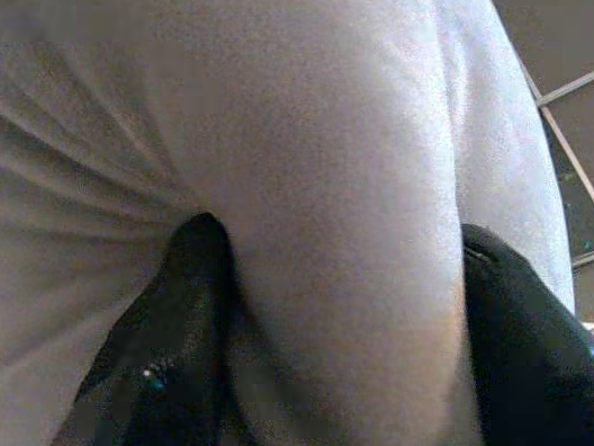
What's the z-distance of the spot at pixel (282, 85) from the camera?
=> Roughly 2.4 inches
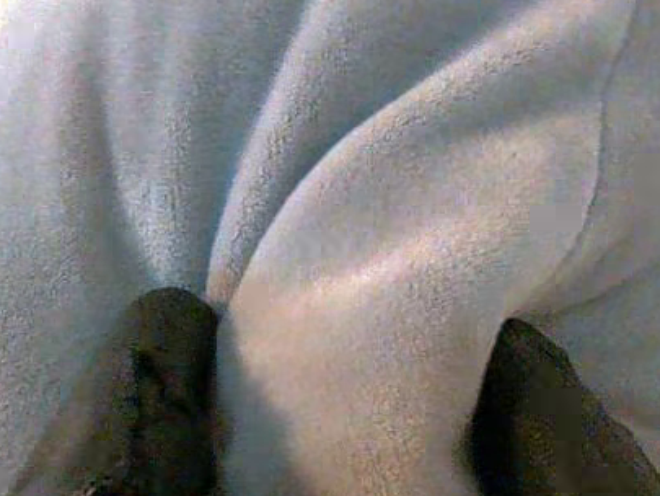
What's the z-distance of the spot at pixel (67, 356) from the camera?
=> Roughly 3.7 inches
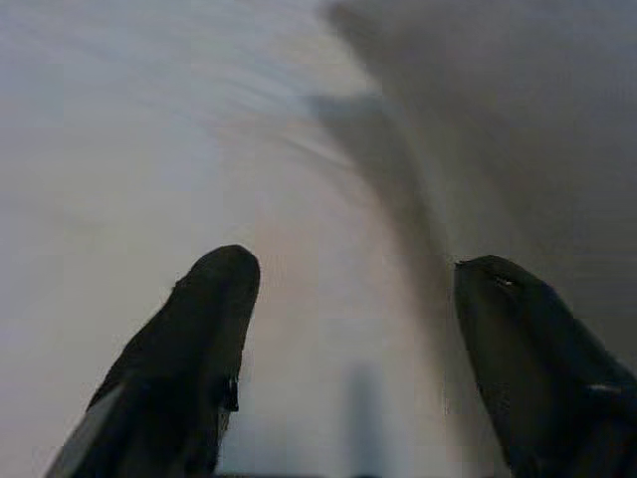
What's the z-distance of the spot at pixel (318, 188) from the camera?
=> Roughly 10.4 inches
